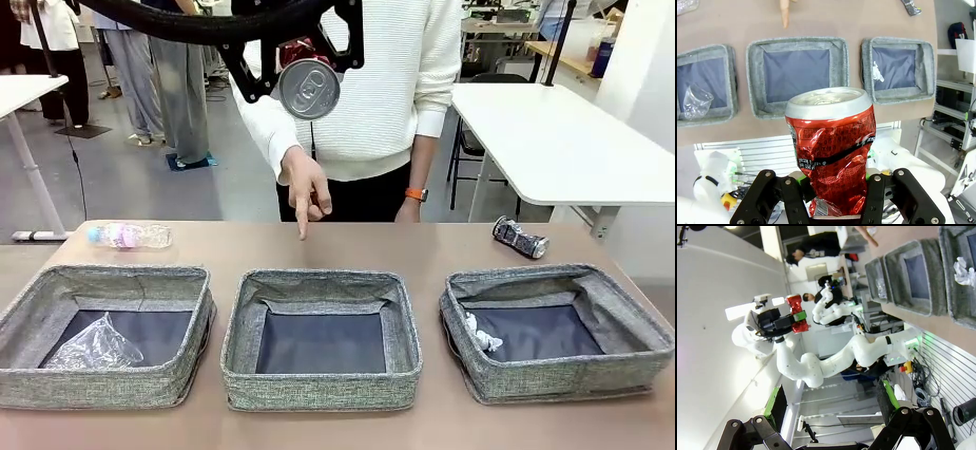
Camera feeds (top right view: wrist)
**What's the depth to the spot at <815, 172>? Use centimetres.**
About 11.1 cm.

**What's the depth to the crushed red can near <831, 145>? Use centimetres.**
About 10.3 cm.

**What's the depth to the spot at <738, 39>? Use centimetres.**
About 44.0 cm.

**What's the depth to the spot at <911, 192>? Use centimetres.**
About 8.9 cm.

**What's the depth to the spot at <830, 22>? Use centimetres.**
About 49.7 cm.

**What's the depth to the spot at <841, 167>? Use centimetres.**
About 11.1 cm.

